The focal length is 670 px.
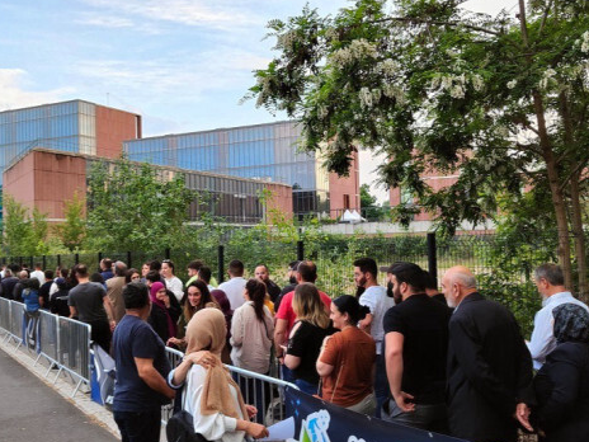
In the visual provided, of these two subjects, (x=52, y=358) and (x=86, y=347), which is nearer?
(x=86, y=347)

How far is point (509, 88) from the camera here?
768 centimetres

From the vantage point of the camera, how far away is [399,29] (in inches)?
355

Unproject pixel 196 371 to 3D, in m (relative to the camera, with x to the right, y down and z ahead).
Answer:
(-0.65, 1.00, 4.43)

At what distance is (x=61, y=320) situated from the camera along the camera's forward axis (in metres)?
11.4

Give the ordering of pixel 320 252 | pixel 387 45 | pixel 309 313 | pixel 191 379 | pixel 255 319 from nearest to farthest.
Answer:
pixel 191 379 → pixel 309 313 → pixel 255 319 → pixel 387 45 → pixel 320 252

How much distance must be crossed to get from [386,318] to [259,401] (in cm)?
210

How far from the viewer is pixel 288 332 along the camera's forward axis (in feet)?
23.8

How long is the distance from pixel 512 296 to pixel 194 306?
12.7 ft

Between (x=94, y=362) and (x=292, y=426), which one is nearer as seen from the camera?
(x=292, y=426)

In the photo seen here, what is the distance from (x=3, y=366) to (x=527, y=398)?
12065 millimetres

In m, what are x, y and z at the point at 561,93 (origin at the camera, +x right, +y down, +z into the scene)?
(3.45, -1.65, 8.69)

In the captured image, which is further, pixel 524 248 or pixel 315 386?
pixel 524 248

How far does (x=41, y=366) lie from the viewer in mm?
13327

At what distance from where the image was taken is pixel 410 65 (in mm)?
8610

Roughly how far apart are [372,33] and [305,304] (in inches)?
157

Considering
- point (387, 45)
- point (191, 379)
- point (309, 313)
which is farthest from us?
point (387, 45)

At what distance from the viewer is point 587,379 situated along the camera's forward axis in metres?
4.20

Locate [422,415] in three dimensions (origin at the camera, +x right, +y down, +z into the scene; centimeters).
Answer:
(94, 143, 493)

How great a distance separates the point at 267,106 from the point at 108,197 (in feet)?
52.7

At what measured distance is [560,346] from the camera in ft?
14.2

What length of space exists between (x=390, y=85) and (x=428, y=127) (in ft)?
4.59

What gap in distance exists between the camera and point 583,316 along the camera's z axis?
14.1 feet
